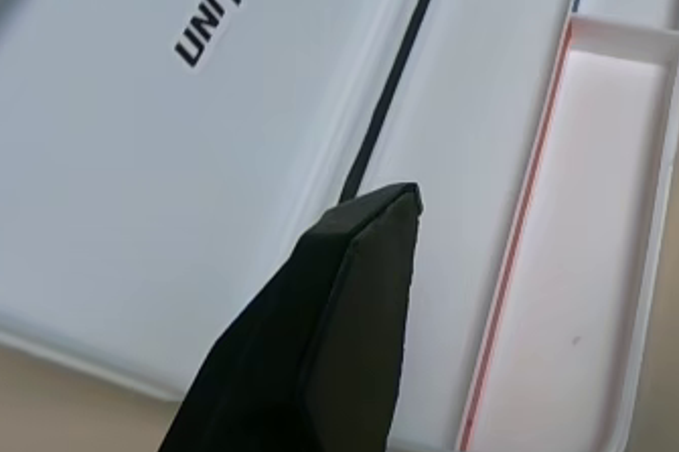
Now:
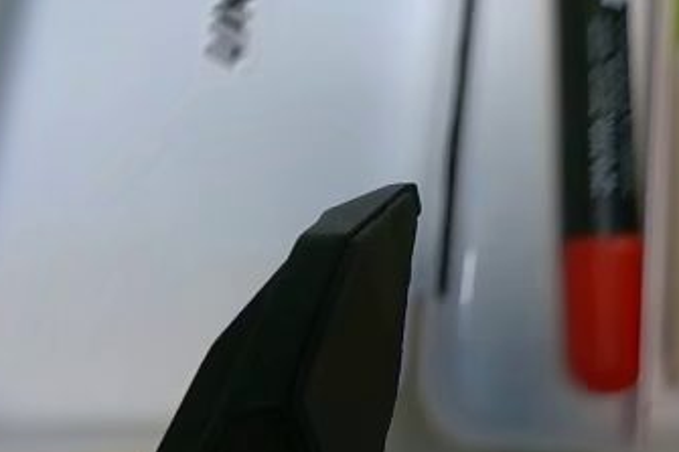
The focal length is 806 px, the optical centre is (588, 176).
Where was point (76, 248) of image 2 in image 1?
[21, 156]
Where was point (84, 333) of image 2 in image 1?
[3, 225]
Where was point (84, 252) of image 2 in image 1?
[26, 161]
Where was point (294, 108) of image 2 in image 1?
[230, 113]
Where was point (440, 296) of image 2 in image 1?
hidden
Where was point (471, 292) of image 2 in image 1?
hidden
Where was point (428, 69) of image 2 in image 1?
[347, 120]
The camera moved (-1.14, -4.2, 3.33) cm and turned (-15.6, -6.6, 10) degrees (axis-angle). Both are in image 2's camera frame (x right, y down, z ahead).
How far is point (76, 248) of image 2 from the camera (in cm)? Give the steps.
Same point in image 1: (21, 156)
Lens distortion: too large to triangulate
Estimated depth: about 13.3 cm
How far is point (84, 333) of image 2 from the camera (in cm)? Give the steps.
Same point in image 1: (3, 225)
Lens distortion: too large to triangulate
Estimated depth: about 13.2 cm
